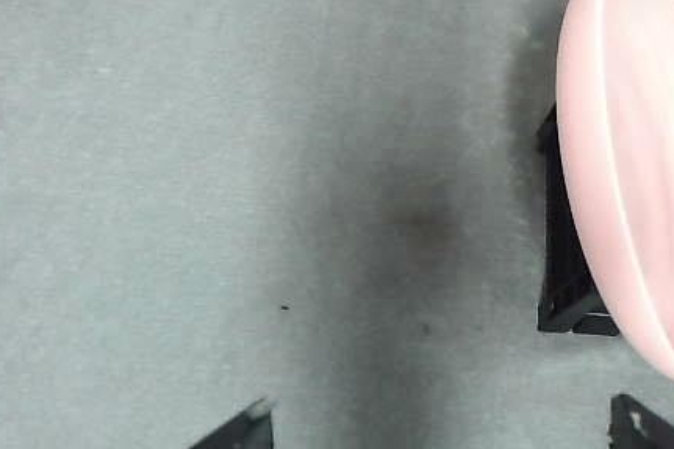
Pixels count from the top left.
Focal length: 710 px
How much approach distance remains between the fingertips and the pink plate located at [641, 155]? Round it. 26 centimeters
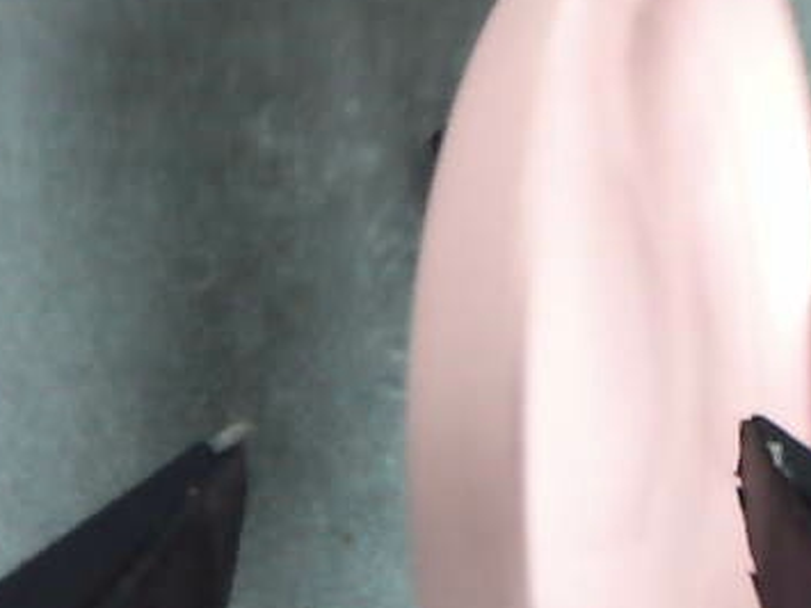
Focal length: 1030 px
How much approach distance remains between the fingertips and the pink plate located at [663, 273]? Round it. 11 centimeters
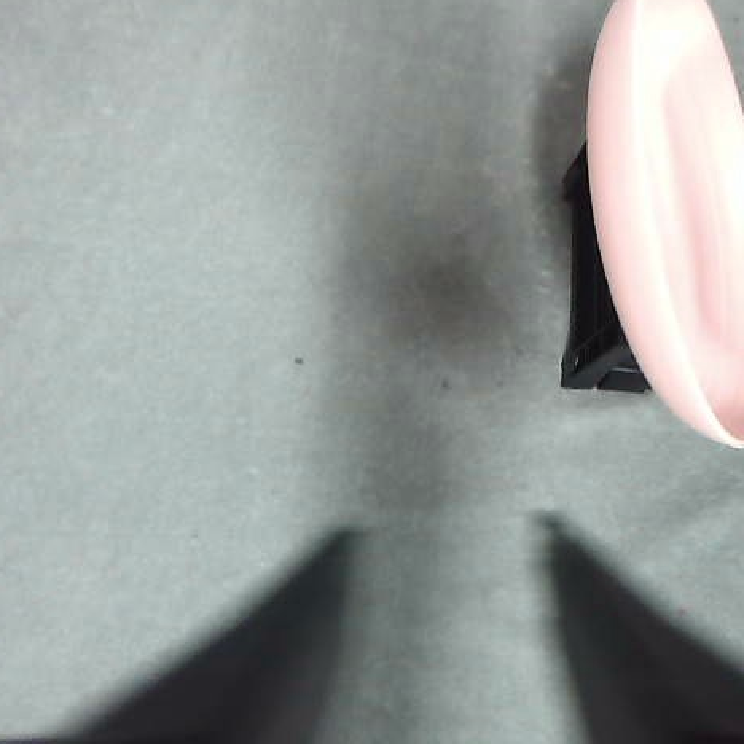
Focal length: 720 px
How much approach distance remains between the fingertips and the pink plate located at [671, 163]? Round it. 27 centimeters
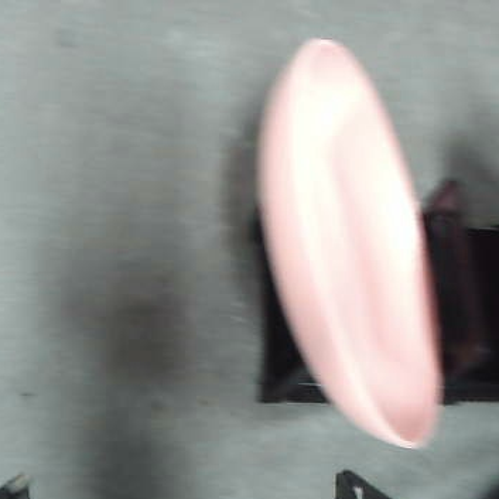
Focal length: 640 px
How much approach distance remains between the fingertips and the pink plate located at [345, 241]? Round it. 26 centimeters
